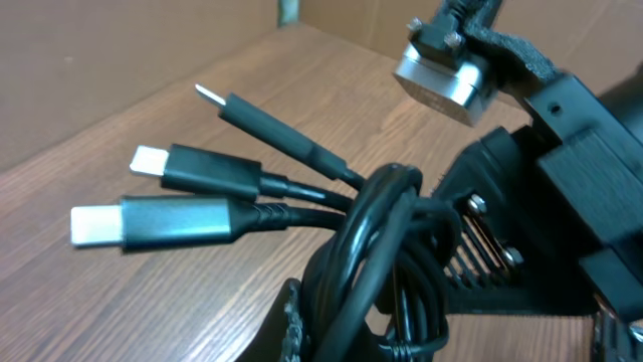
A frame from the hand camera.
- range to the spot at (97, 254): 38.3 centimetres
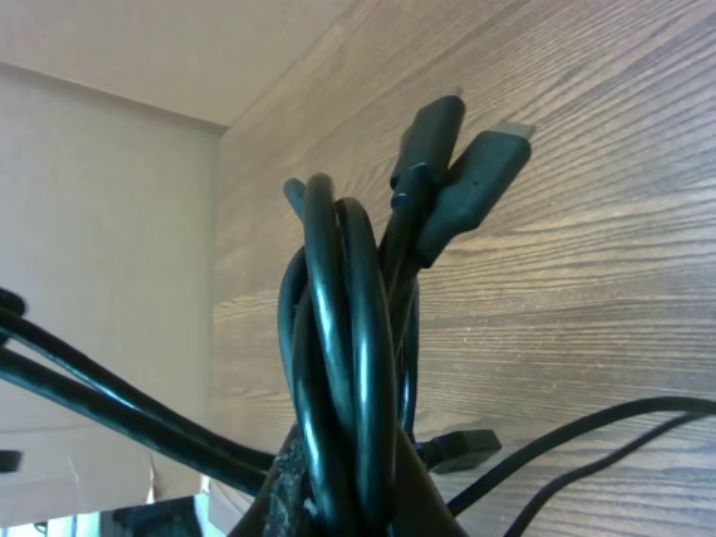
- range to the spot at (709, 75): 29.9 centimetres
